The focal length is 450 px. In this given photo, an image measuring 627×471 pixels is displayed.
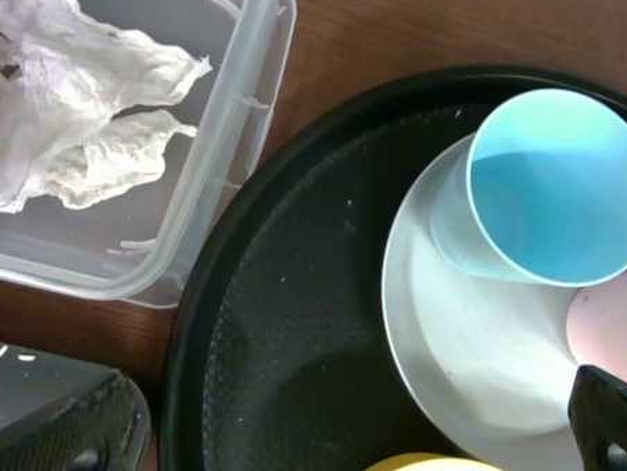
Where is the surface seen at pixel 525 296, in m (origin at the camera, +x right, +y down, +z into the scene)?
(0.119, 0.034, 0.243)

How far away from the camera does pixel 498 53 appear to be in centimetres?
27.2

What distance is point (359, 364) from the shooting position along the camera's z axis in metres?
0.236

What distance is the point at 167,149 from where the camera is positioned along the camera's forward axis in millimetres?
240

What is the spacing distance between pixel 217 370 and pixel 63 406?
0.509 ft

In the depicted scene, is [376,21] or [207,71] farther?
[376,21]

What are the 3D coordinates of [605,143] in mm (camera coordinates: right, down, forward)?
(121, -38, 175)

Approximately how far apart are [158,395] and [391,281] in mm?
122

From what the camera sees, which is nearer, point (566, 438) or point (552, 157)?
point (552, 157)

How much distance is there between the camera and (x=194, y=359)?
0.725ft

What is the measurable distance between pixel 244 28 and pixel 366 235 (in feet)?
0.438

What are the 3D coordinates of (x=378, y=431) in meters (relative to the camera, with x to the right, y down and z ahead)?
(0.034, 0.102, 0.231)

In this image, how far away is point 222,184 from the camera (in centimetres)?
24.1

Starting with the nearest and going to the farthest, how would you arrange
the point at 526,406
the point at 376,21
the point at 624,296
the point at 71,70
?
the point at 624,296
the point at 71,70
the point at 526,406
the point at 376,21

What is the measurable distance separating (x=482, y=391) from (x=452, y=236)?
0.302 ft

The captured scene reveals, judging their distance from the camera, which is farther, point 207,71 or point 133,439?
point 207,71

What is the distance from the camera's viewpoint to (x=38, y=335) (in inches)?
9.08

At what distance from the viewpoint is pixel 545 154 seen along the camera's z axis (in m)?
0.204

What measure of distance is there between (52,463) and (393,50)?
0.258 metres

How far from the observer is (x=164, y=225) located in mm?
235

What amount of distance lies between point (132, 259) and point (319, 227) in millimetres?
95

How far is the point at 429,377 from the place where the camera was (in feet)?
0.750

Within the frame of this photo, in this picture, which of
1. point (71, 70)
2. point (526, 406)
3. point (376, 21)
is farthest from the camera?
point (376, 21)
